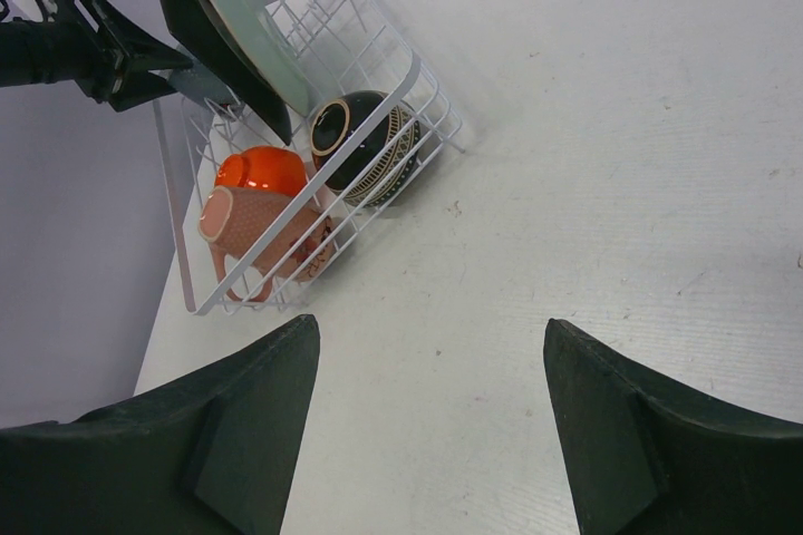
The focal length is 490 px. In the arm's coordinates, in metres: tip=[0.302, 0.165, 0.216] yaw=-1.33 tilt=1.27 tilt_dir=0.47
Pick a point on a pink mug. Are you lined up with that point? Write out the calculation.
Pink mug: pixel (241, 211)
Going straight down, the gripper lands at: (627, 378)
Gap right in the image ≈ -0.272 m
Gap up in the image ≈ 0.145 m
Image right, in the arm's axes = (cos(yaw), sin(yaw)) = (cos(-1.33), sin(-1.33)) = (0.238, -0.971)
Image up, in the arm's axes = (-sin(yaw), cos(yaw)) = (0.971, 0.238)
Move = gap right * image right + gap up * image up = -0.272 * (0.238, -0.971) + 0.145 * (0.971, 0.238) = (0.076, 0.299) m
Goal = tip + move = (0.302, 0.165) + (0.076, 0.299) = (0.378, 0.464) m
Distance to move = sqrt(0.076^2 + 0.299^2) = 0.309 m
Lined up (within 0.02 m)? 0.309 >= 0.02, so no
